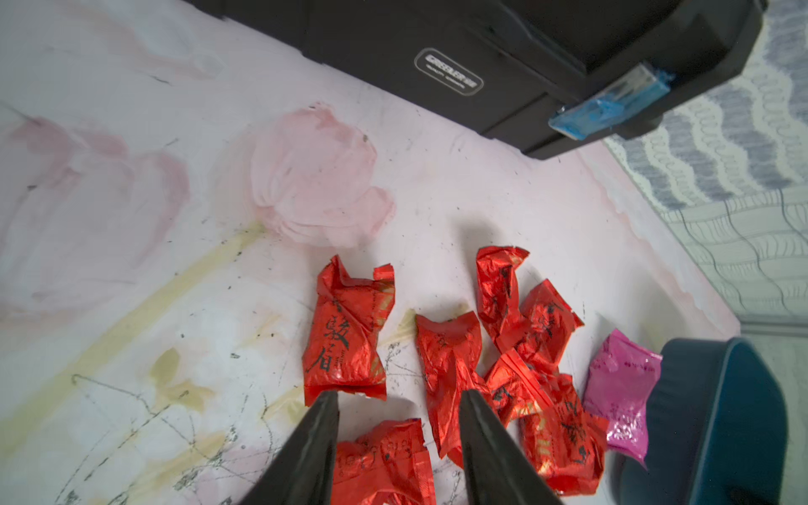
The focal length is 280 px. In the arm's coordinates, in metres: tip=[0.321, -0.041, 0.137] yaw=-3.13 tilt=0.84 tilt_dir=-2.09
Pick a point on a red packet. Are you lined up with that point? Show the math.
Red packet: at (354, 302)
Spot straight below the gripper: (326, 366)
Offset right in the picture ≈ 0.015 m
Offset up in the picture ≈ 0.036 m
Picture right, in the arm's axes = (cos(yaw), sin(yaw)) = (cos(-3.13), sin(-3.13)) = (-1.000, -0.012)
Picture up, in the arm's axes = (-sin(yaw), cos(yaw)) = (0.012, -1.000)
Move = offset right × picture right + offset up × picture up = 0.015 × (-1.000, -0.012) + 0.036 × (0.012, -1.000) = (-0.015, -0.036) m
Goal = tip + move = (0.321, -0.041) + (-0.015, -0.036) = (0.306, -0.077) m
Length of the move = √((-0.015)² + (-0.036)²) = 0.039 m
Lined up (within 0.02 m)? 0.039 ≥ 0.02, so no
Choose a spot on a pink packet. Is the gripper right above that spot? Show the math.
Pink packet: at (624, 367)
Spot straight below the gripper: (326, 366)
Offset right in the picture ≈ 0.335 m
Offset up in the picture ≈ -0.027 m
Picture right, in the arm's axes = (cos(yaw), sin(yaw)) = (cos(-3.13), sin(-3.13)) = (-1.000, -0.012)
Picture up, in the arm's axes = (-sin(yaw), cos(yaw)) = (0.012, -1.000)
Move = offset right × picture right + offset up × picture up = 0.335 × (-1.000, -0.012) + (-0.027) × (0.012, -1.000) = (-0.335, 0.023) m
Goal = tip + move = (0.321, -0.041) + (-0.335, 0.023) = (-0.014, -0.018) m
Length of the move = √((-0.335)² + 0.023²) = 0.336 m
Lined up (within 0.02 m)? 0.336 ≥ 0.02, so no
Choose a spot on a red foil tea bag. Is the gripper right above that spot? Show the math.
Red foil tea bag: at (562, 434)
Spot straight below the gripper: (326, 366)
Offset right in the picture ≈ 0.220 m
Offset up in the picture ≈ -0.073 m
Picture right, in the arm's axes = (cos(yaw), sin(yaw)) = (cos(-3.13), sin(-3.13)) = (-1.000, -0.012)
Picture up, in the arm's axes = (-sin(yaw), cos(yaw)) = (0.012, -1.000)
Move = offset right × picture right + offset up × picture up = 0.220 × (-1.000, -0.012) + (-0.073) × (0.012, -1.000) = (-0.221, 0.070) m
Goal = tip + move = (0.321, -0.041) + (-0.221, 0.070) = (0.100, 0.029) m
Length of the move = √((-0.221)² + 0.070²) = 0.232 m
Lined up (within 0.02 m)? 0.232 ≥ 0.02, so no
